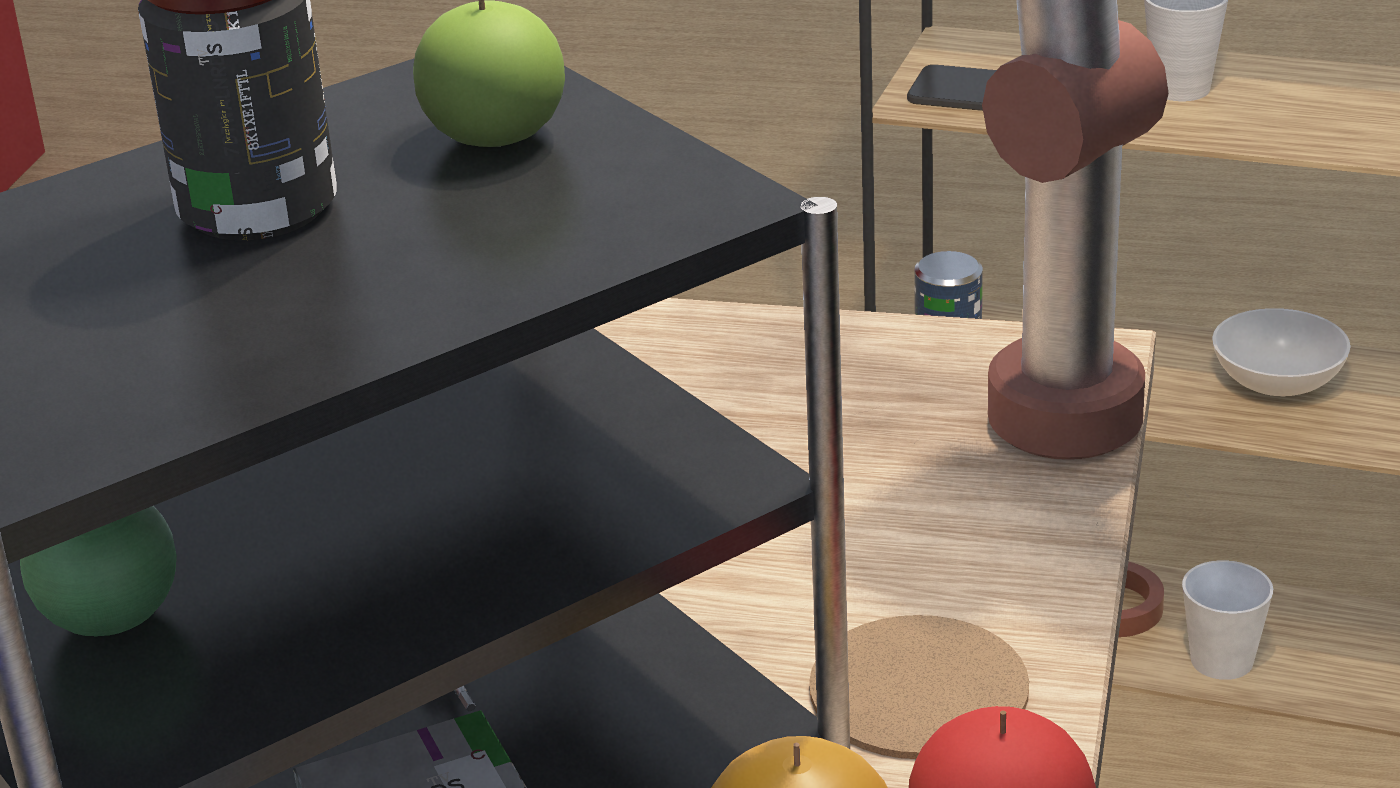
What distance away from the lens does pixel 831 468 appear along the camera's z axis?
1.006m

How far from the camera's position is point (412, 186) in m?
0.982

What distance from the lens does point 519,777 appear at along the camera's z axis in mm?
1028

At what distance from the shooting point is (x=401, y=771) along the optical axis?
1.035 m

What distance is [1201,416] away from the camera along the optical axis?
2346mm

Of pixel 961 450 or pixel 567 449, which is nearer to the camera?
pixel 567 449

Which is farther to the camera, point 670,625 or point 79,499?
point 670,625

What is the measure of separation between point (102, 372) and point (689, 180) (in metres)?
0.246

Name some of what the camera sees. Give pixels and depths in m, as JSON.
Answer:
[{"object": "ball", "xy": [104, 575], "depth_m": 0.920}]

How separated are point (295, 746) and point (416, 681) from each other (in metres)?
0.052

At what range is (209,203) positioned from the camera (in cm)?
93.6

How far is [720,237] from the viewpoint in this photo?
93.1 centimetres

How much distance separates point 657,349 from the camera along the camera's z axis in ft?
4.614

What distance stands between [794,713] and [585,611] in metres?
0.171

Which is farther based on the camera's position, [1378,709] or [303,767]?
[1378,709]

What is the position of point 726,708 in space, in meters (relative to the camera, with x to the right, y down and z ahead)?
(0.012, 0.142, 1.104)

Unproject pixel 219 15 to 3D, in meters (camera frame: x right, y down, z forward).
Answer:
(-0.177, -0.139, 0.898)

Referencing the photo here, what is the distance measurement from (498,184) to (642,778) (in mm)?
272
